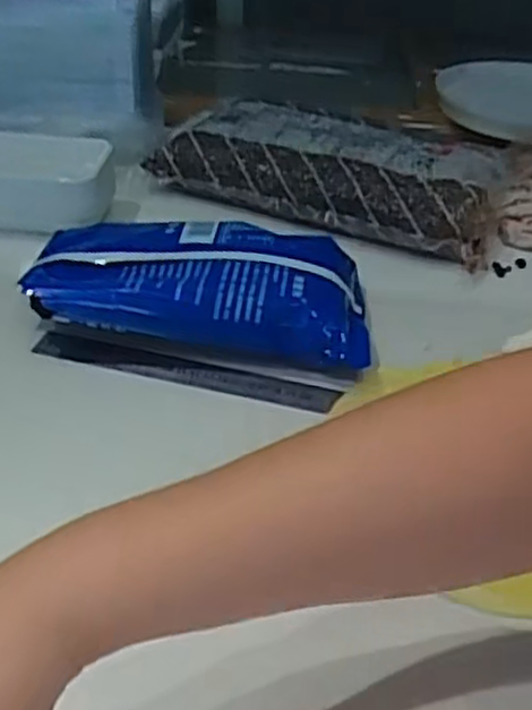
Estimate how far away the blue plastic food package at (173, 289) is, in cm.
60.8
